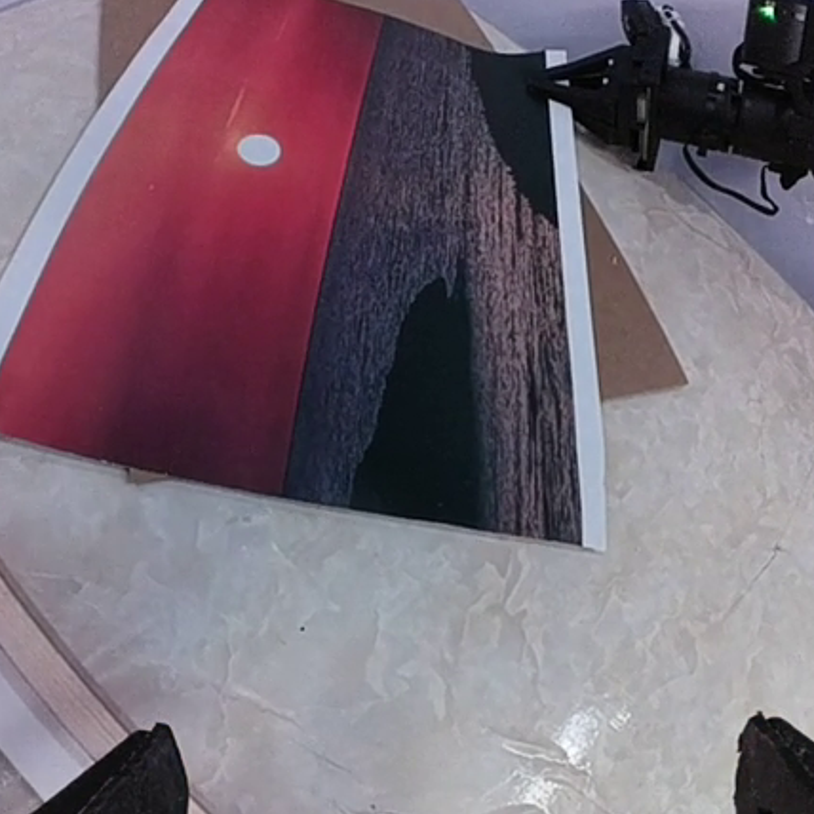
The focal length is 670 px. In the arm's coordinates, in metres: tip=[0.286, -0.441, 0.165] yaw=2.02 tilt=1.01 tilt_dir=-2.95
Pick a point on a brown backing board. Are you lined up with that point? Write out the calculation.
Brown backing board: pixel (639, 362)
Going straight down, the gripper lands at: (299, 771)
Error right in the image ≈ 0.177 m
Error up in the image ≈ 0.218 m
Image right, in the arm's axes = (cos(yaw), sin(yaw)) = (cos(2.02), sin(2.02)) = (-0.434, 0.901)
Image up, in the arm's axes = (-sin(yaw), cos(yaw)) = (-0.901, -0.434)
Move = error right × image right + error up × image up = 0.177 × (-0.434, 0.901) + 0.218 × (-0.901, -0.434) = (-0.273, 0.065) m
Goal = tip + move = (0.286, -0.441) + (-0.273, 0.065) = (0.013, -0.376) m
Distance to move = √((-0.273)² + 0.065²) = 0.281 m
Lined up (within 0.02 m)? 0.281 ≥ 0.02, so no
